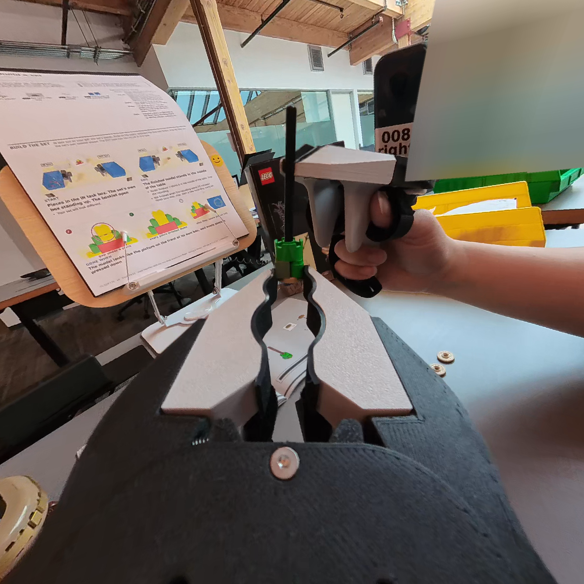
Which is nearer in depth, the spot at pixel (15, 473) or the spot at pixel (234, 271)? the spot at pixel (15, 473)
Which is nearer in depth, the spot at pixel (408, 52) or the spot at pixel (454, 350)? the spot at pixel (408, 52)
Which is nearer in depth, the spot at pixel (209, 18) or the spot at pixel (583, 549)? the spot at pixel (583, 549)
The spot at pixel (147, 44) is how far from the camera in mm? 3302 mm
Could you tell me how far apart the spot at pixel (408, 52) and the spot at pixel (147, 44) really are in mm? 4868 mm
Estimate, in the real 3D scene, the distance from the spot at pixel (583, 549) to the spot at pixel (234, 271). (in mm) 3063 mm
